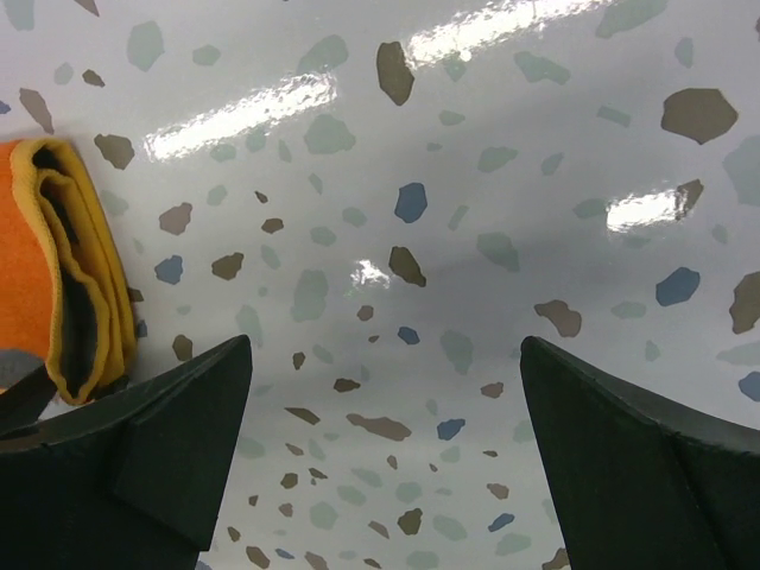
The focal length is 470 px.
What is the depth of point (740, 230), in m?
0.15
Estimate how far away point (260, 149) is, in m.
0.18
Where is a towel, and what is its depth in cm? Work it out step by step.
Location: (64, 302)
Opposite edges: (68, 144), (68, 403)
Size in the image = 403 - 144 = 259 px
True size ≈ 11.9 cm
Depth = focal length × true size / size in the image = 470 × 11.9 / 259 = 21.6 cm
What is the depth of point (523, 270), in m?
0.18
